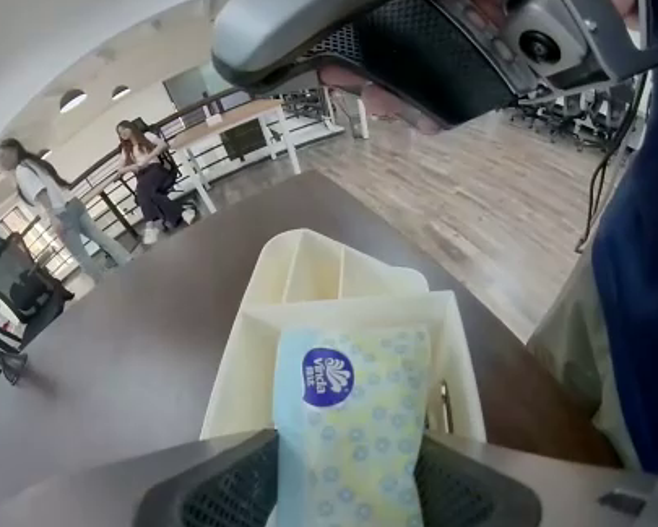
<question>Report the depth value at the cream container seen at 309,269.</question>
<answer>roughly 17.7 cm</answer>
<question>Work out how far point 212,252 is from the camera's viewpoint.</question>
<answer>roughly 40.4 cm</answer>
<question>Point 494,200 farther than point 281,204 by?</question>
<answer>roughly 117.8 cm</answer>
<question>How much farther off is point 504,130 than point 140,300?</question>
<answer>roughly 228.4 cm</answer>
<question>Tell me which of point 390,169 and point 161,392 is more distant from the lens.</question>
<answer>point 390,169</answer>
